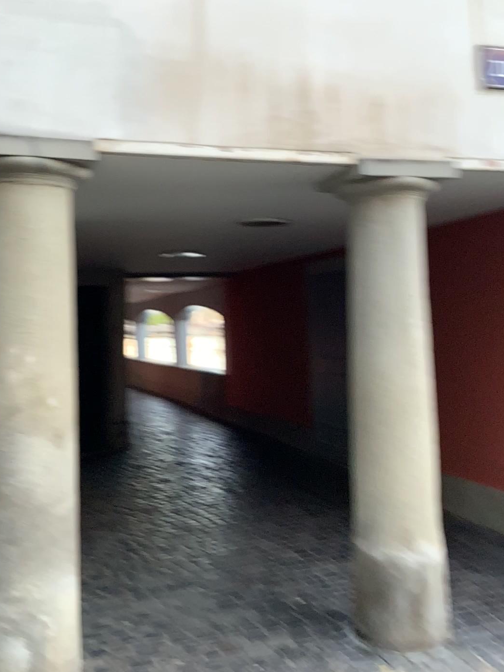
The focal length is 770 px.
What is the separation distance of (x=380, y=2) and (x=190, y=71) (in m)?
1.00

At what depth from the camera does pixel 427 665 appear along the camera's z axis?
11.2ft

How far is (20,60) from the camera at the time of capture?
2948 mm

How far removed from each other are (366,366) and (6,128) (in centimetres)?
190

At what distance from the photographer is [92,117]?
3.05 metres

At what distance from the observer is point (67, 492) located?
118 inches

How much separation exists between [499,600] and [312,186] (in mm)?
2394

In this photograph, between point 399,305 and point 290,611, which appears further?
point 290,611

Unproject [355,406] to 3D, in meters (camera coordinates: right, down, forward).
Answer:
(0.49, 0.33, 3.66)

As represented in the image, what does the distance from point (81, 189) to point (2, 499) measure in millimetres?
1716

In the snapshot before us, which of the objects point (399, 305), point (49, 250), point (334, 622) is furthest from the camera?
point (334, 622)

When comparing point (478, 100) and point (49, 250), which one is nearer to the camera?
point (49, 250)

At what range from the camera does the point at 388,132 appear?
3468mm

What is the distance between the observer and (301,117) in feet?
11.0

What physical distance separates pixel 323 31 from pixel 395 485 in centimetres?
209

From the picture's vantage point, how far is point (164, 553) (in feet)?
15.8

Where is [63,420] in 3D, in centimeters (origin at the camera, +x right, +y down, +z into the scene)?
(-73, 33, 301)

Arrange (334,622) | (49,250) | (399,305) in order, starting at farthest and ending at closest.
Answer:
(334,622) → (399,305) → (49,250)

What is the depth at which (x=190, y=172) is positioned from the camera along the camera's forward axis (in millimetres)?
3547

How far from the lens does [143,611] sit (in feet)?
13.1

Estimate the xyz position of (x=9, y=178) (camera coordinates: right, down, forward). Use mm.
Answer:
(-952, -617, 2989)

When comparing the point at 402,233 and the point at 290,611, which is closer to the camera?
the point at 402,233

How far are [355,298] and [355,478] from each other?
850 millimetres
